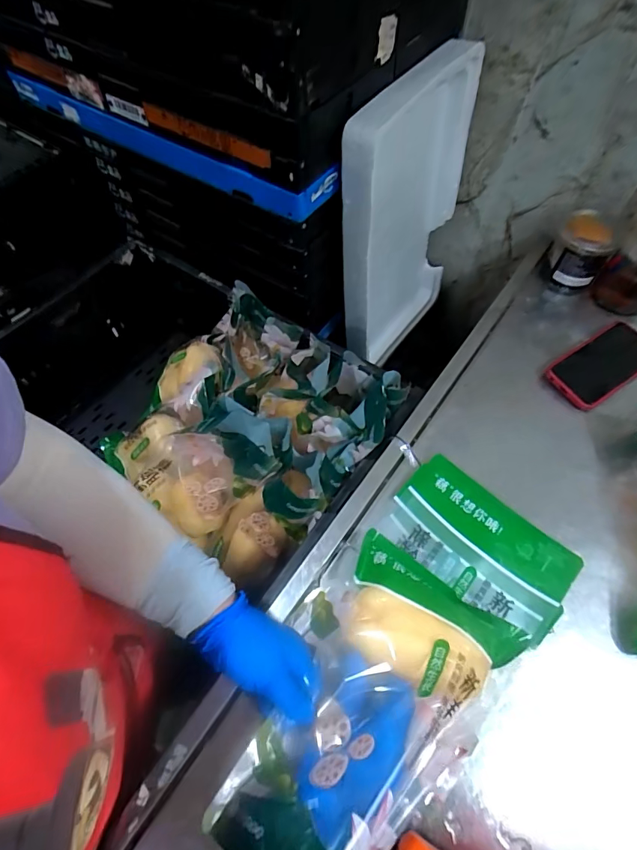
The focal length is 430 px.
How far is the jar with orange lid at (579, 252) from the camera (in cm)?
68.3
